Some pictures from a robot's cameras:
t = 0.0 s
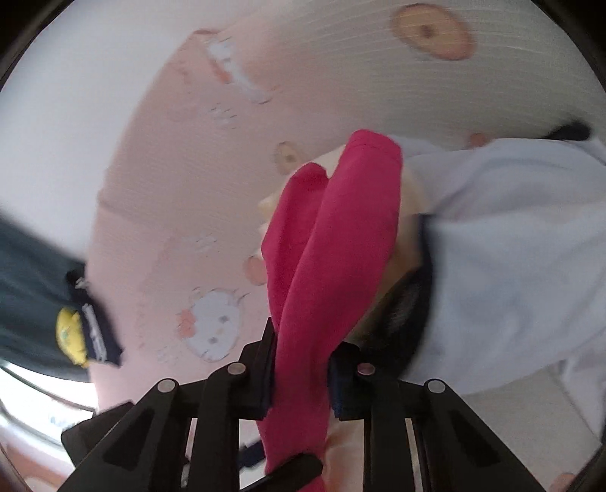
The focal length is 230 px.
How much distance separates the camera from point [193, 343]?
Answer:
0.403 m
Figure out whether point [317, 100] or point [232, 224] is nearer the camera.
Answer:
point [317, 100]
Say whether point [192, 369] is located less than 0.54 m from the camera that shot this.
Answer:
yep
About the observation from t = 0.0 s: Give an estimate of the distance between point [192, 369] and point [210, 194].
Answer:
0.349 m
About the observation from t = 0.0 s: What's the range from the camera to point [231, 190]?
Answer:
0.388 m
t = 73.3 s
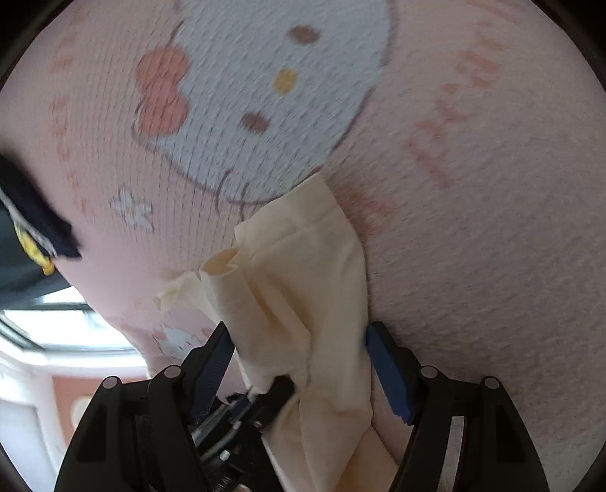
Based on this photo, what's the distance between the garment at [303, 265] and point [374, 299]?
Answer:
0.042 m
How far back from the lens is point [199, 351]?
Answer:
0.090 m
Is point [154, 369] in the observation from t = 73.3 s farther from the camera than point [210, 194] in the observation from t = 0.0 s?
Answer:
yep
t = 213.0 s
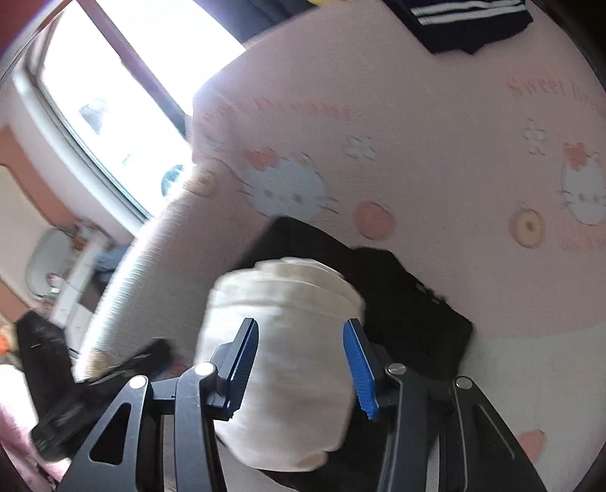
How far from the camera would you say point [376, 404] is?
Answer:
0.066 m
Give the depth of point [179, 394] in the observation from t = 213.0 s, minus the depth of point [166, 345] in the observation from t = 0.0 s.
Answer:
-0.340 m
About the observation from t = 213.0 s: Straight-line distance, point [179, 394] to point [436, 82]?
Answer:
0.387 m
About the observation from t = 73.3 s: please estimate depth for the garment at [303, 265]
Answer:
0.122 m
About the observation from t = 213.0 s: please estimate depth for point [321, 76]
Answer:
0.277 m
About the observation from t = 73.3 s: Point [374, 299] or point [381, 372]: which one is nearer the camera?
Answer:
point [381, 372]
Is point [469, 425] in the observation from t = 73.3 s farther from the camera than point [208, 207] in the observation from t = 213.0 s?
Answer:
nope
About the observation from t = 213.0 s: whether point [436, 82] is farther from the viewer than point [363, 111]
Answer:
nope
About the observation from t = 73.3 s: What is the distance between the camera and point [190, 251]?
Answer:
0.214 m
